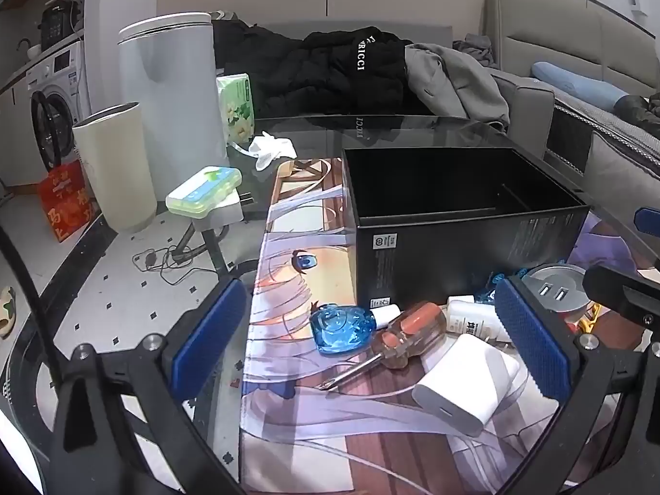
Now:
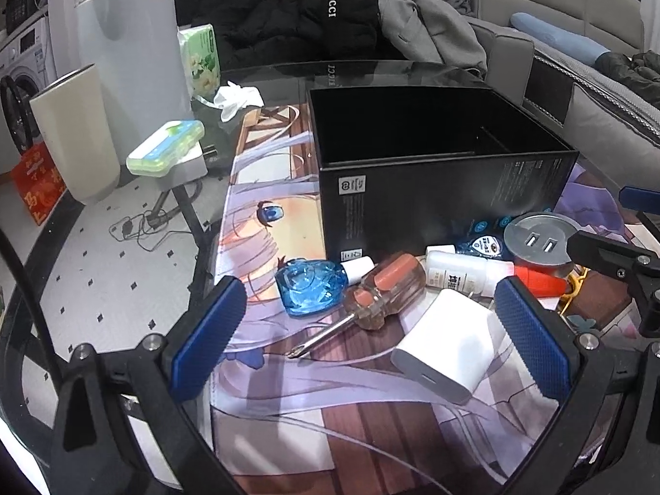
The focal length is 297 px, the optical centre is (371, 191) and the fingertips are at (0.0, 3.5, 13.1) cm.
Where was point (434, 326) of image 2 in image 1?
[452, 365]
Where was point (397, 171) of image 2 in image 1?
[424, 229]
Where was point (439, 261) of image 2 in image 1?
[459, 310]
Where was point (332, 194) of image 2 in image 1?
[367, 249]
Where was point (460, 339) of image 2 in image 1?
[475, 376]
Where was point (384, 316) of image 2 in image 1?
[408, 357]
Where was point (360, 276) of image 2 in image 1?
[388, 322]
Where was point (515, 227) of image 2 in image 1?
[530, 278]
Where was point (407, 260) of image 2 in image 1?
[431, 308]
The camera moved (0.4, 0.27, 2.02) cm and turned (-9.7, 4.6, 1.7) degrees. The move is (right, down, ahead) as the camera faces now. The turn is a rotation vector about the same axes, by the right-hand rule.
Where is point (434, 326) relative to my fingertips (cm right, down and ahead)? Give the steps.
In image 1: (452, 365)
Lens distortion: too large to triangulate
Depth ≈ 12.2 cm
Right of the camera ≈ 2.8 cm
Down from the camera ≈ 6.1 cm
Offset = (right, down, depth) − fingertips = (2.8, 6.1, 12.2) − (0.0, 3.5, 13.1) = (2.8, 2.6, -0.9) cm
Would closing now pinch that exact spot? no
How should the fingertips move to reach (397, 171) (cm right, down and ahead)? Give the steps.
In image 1: (424, 229)
Lens distortion: small
With the camera's turn undone = (424, 229) rotated by (9.7, -4.6, -1.7) degrees = (400, 177)
Shift in y = 177 − 171 = 6 px, too small to triangulate
Depth ≈ 14.8 cm
Right of the camera = (x − centre x) × depth / focal length = (397 − 371) × 14.8 / 297 = 1.3 cm
Down from the camera = (y − centre y) × depth / focal length = (171 − 191) × 14.8 / 297 = -1.0 cm
Offset = (right, down, depth) − fingertips = (1.3, -1.0, 14.8) − (0.0, 3.5, 13.1) = (1.3, -4.5, 1.7) cm
Would closing now pinch that exact spot? no
